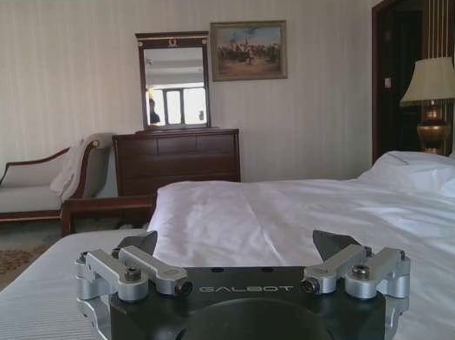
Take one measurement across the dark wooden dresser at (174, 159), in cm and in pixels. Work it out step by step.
Real span: about 114.1 cm
Edges: (116, 165), (238, 154)
Apparent span = sqrt((238 - 116)^2 + (165 - 154)^2) = 122 px
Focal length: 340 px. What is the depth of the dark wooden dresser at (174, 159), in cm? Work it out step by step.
Distance from the camera = focal length * real span / apparent span = 340 * 114.1 / 122 = 318.0 cm
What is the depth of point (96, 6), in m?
3.437
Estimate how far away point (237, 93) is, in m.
3.653
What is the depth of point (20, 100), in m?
3.462
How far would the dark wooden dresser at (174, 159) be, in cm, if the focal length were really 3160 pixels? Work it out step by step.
Distance from the camera = focal length * real span / apparent span = 3160 * 114.1 / 122 = 2955.4 cm
